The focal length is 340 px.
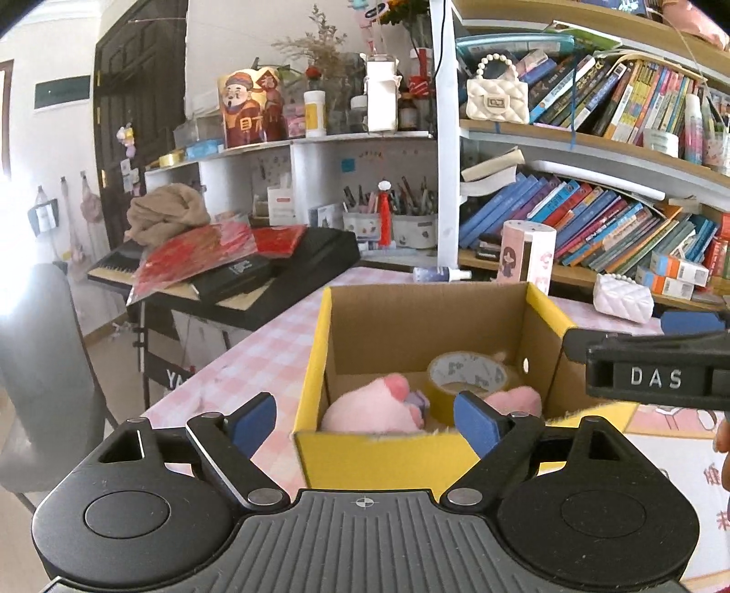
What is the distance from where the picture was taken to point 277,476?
0.274 metres

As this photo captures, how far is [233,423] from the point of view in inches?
4.06

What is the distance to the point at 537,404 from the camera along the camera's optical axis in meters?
0.282

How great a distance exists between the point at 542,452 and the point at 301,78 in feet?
3.558

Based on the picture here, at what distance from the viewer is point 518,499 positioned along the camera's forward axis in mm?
56

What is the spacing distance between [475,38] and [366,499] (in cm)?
72.5

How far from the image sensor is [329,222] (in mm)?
933

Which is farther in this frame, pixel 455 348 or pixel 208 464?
pixel 455 348

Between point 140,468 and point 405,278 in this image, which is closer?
point 140,468

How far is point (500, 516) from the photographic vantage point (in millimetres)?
52

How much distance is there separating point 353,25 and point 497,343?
0.884m

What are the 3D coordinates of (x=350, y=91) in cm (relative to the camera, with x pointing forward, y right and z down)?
(72.0, -4.1, -56.0)

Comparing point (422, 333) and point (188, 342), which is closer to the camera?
point (422, 333)

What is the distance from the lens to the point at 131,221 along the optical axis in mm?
923

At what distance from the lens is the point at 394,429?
0.726 ft

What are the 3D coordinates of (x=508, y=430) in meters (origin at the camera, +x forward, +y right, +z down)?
(0.097, 0.045, 0.037)

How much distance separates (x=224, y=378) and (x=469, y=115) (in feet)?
1.993

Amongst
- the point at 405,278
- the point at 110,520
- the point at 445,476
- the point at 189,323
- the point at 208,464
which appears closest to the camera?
the point at 110,520

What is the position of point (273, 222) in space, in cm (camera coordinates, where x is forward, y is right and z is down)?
(93.7, -27.1, -26.7)

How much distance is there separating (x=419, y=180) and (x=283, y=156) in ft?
1.614

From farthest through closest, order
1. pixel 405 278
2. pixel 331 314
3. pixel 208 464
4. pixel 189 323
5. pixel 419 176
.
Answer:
pixel 189 323 → pixel 419 176 → pixel 405 278 → pixel 331 314 → pixel 208 464

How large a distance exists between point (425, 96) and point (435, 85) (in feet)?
0.388

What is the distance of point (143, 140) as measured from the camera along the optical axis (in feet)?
4.379
